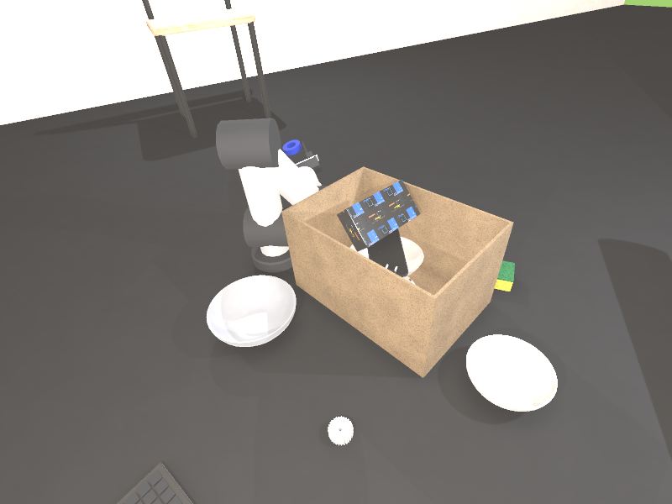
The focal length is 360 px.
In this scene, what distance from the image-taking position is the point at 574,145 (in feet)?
4.521

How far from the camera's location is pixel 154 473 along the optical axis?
571 mm

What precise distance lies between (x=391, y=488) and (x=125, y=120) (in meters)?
2.248

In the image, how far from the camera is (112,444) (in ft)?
2.058

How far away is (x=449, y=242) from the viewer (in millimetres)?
805

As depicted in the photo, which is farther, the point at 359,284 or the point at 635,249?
the point at 635,249

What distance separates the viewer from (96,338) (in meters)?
0.814

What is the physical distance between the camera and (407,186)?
813mm

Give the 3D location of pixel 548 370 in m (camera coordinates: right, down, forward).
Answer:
(0.378, 0.212, 0.637)

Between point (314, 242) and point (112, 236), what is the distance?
77.7 cm

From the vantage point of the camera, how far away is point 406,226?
2.885 ft

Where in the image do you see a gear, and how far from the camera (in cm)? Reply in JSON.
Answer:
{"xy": [339, 434], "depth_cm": 59.9}

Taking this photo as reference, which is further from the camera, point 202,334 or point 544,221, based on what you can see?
point 544,221

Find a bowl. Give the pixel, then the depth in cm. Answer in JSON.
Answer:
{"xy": [511, 373], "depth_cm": 67.1}

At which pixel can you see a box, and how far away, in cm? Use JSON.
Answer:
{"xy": [378, 215], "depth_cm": 73.2}

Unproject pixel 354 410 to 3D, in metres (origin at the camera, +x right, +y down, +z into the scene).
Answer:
(0.032, 0.285, 0.643)

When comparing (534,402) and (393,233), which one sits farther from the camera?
(393,233)

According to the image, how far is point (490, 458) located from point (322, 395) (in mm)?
295

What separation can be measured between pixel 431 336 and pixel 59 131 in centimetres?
230.8

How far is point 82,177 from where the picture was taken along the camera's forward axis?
1484 mm
